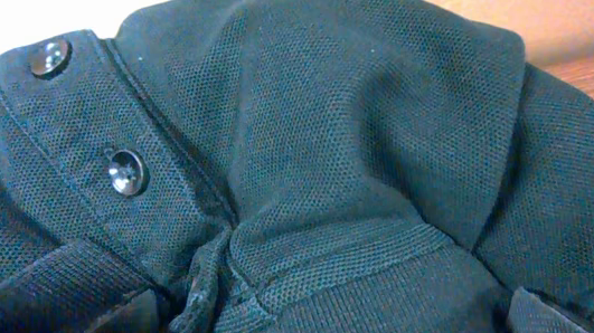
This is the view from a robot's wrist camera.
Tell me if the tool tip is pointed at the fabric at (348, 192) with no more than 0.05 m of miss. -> yes
